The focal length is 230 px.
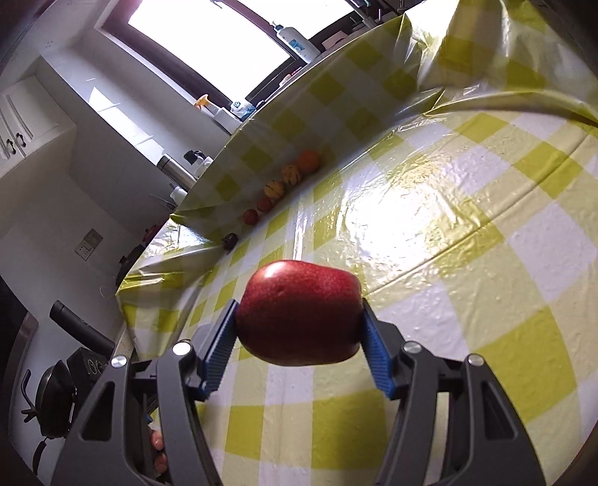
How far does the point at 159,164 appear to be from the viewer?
0.693 m

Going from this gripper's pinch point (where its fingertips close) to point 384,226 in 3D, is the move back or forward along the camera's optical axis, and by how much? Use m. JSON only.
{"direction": "forward", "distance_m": 0.080}

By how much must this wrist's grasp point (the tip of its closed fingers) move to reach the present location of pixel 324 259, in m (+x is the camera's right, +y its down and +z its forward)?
(0.028, -0.023, 0.116)

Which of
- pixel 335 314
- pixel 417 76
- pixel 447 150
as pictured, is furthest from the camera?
pixel 417 76

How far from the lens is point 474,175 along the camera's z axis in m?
0.155

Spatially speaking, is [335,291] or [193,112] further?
[193,112]

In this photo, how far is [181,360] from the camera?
65 millimetres

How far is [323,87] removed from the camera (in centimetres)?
38.1

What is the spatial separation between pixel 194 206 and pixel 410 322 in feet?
2.021

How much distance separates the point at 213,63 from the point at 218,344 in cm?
136.9

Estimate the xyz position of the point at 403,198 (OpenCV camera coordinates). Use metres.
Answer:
(0.107, -0.049, 0.211)

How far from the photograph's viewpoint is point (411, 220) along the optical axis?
18.6 cm

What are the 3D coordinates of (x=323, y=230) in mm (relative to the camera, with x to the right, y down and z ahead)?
(32, -20, 284)

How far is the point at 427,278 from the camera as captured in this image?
0.468 feet

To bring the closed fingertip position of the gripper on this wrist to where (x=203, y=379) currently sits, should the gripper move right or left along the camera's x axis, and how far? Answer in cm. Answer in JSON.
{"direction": "left", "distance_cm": 3.3}

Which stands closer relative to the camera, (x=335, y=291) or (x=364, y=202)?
(x=335, y=291)

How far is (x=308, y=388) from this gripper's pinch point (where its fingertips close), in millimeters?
78

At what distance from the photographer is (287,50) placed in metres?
0.805

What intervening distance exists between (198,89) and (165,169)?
0.634 metres

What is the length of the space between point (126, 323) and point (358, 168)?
56.3cm

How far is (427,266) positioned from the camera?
5.86 inches

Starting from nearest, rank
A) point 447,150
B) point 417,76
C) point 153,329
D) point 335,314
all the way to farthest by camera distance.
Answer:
1. point 335,314
2. point 447,150
3. point 417,76
4. point 153,329

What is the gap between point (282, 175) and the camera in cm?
46.3

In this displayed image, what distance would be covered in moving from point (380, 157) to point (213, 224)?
45.7 centimetres

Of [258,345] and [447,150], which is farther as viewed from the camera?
[447,150]

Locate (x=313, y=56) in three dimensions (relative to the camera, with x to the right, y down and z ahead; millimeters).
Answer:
(72, -853, 771)

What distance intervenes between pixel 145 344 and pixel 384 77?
0.731 metres
